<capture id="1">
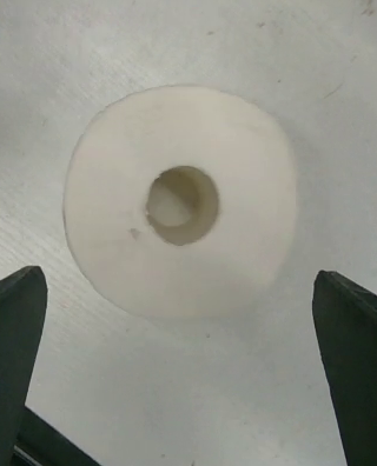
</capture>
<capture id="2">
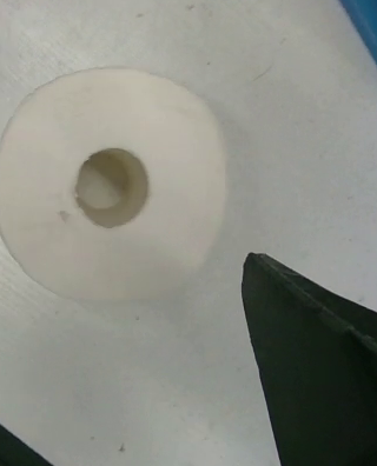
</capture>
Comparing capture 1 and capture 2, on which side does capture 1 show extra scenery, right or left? left
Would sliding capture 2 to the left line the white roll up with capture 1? no
